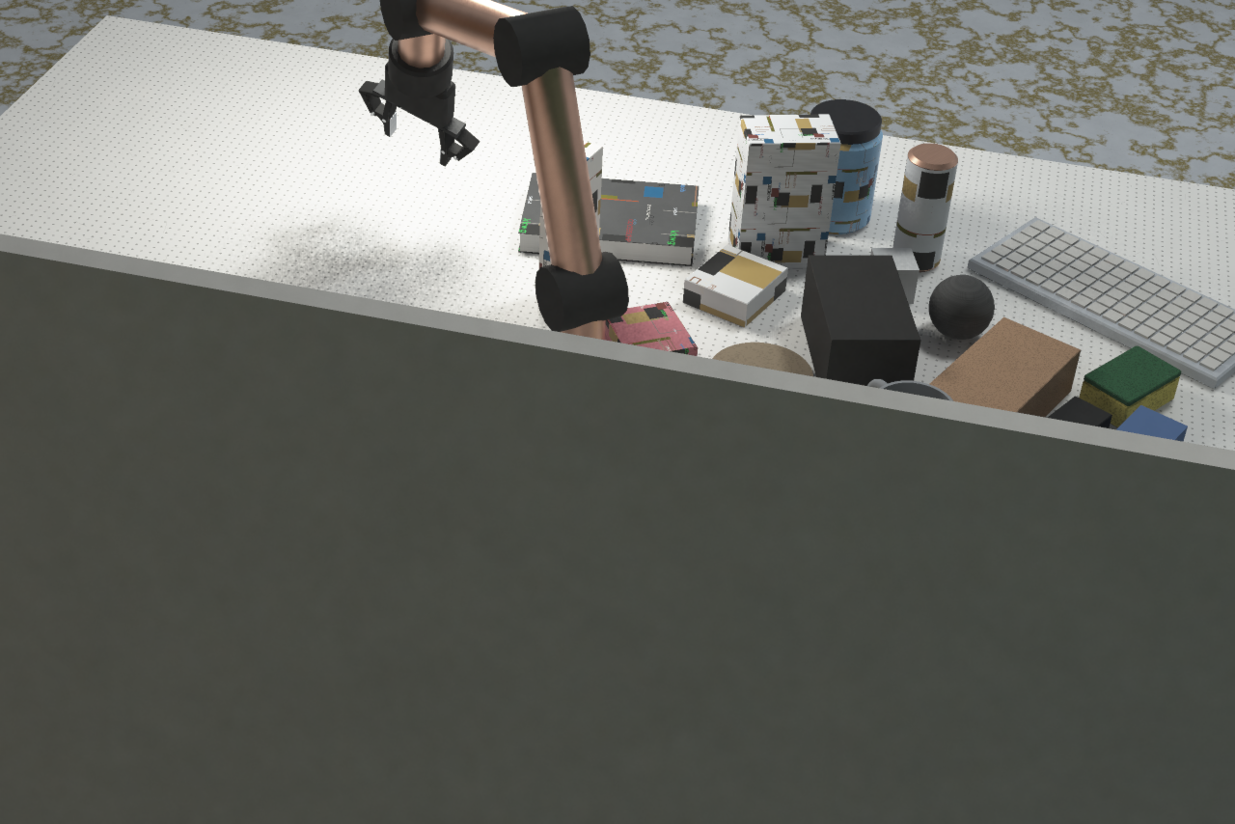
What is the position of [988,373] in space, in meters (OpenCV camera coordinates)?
(0.356, -0.037, 1.792)

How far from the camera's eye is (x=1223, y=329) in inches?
76.15

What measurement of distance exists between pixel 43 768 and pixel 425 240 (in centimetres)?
69.7

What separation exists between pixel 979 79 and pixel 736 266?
219.9 centimetres

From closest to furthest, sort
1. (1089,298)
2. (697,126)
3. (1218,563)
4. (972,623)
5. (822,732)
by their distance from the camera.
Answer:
1. (1218,563)
2. (972,623)
3. (822,732)
4. (1089,298)
5. (697,126)

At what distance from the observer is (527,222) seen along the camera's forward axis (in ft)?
6.637

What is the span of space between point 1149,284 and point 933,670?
81.4 cm

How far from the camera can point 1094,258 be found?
203.3 centimetres

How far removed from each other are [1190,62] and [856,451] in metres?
3.172

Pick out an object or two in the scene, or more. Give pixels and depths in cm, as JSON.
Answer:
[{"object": "keyboard", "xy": [1114, 298], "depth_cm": 197.3}]

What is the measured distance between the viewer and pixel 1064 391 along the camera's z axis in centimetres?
184.5

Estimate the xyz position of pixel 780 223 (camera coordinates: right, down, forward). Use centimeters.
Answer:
(17.2, -20.0, 198.0)

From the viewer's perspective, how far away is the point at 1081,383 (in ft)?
6.155

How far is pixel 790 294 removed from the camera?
1979mm

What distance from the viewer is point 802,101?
3.873 meters

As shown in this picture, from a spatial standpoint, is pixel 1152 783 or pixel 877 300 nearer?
pixel 1152 783

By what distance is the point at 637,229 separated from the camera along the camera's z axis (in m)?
2.022

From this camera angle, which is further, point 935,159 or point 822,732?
point 935,159
